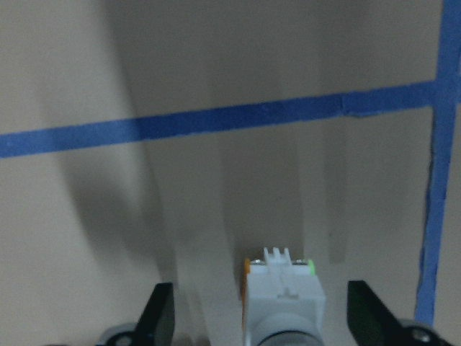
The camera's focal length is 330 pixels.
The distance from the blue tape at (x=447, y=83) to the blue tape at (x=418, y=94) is 1.3 cm.
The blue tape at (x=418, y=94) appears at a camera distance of 13.7 cm.
